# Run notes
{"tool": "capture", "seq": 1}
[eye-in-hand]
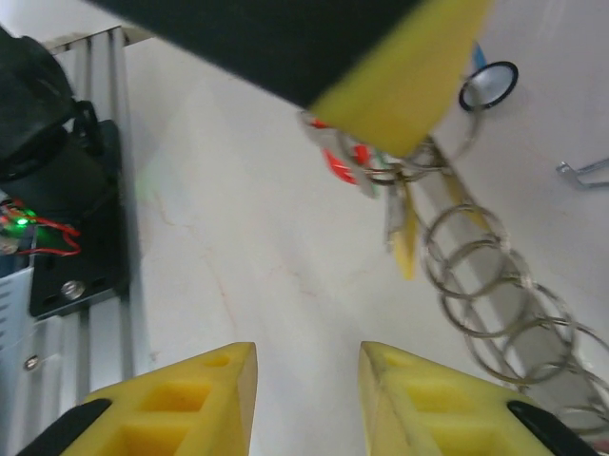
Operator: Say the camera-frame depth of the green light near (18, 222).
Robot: Around 28 cm.
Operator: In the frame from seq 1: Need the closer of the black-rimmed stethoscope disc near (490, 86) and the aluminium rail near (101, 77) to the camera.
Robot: That would be the black-rimmed stethoscope disc.
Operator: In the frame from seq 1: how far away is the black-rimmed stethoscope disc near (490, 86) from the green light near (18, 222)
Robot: 38 cm or so.
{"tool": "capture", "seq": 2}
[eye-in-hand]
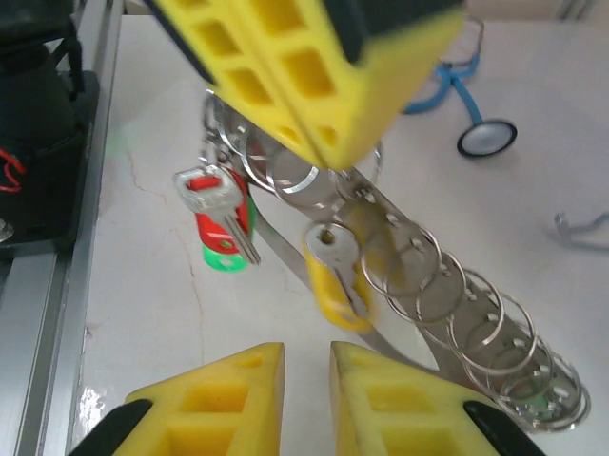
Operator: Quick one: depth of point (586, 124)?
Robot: I'd say 38 cm.
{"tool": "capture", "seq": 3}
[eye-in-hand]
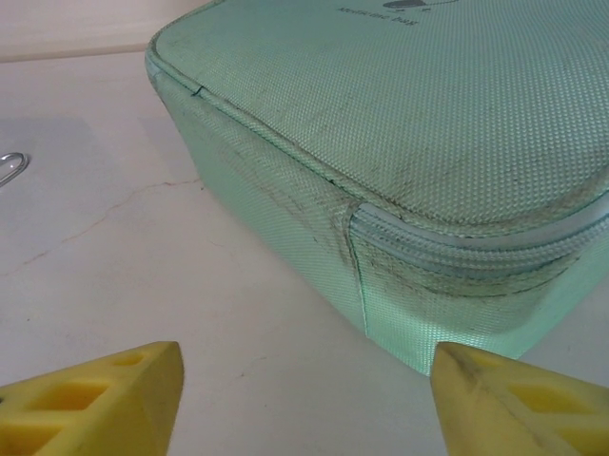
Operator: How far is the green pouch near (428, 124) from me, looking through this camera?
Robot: Close to 12 cm.
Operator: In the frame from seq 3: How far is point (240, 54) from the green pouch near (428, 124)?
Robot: I'd say 11 cm.
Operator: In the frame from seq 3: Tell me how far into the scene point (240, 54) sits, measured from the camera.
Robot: Depth: 19 cm.
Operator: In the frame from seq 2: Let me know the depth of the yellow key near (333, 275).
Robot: Maybe 11 cm.
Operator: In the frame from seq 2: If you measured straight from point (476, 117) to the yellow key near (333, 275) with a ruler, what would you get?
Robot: About 31 cm, straight-line.
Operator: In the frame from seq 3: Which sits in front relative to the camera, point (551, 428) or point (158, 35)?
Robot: That would be point (551, 428).
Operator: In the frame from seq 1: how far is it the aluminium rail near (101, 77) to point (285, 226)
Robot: Just about 32 cm.
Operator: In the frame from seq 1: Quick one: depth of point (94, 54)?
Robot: Depth: 47 cm.
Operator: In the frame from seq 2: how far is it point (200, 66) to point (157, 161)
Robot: Roughly 20 cm in a straight line.
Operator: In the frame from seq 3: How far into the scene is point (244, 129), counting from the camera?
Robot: 15 cm or so.
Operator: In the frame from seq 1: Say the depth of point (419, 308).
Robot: Its depth is about 22 cm.
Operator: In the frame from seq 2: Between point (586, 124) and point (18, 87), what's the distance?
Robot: Close to 48 cm.
